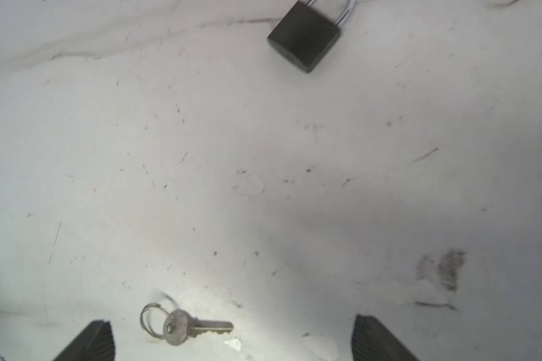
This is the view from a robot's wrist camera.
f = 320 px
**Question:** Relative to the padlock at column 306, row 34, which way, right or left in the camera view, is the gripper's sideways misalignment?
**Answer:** left

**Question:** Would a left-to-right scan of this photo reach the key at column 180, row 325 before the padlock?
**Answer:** yes

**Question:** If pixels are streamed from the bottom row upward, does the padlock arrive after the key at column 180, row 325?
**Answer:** yes

